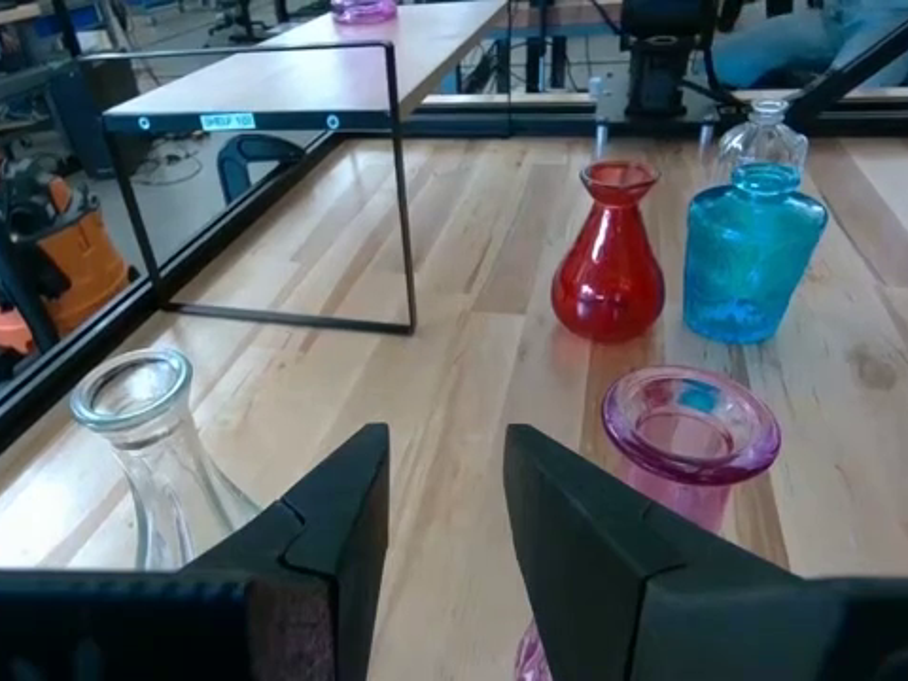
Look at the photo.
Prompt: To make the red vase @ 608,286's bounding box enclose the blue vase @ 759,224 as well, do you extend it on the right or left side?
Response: right

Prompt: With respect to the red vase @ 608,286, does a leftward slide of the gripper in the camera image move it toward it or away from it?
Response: away from it

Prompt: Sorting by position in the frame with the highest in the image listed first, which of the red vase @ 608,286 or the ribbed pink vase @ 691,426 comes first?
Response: the red vase

